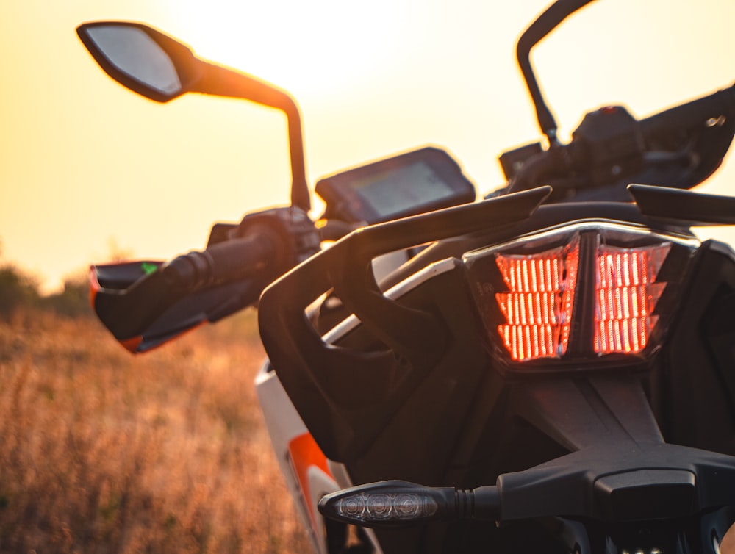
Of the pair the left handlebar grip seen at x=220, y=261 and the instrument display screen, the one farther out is the instrument display screen.
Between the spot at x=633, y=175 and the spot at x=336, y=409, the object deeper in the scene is the spot at x=633, y=175.
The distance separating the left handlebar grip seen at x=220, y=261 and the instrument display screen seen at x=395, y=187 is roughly 29.5 cm.
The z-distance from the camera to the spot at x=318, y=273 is 97.6 cm.
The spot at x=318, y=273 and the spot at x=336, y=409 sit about 11.5 cm from each other.
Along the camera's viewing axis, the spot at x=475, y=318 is 95.8 cm out.
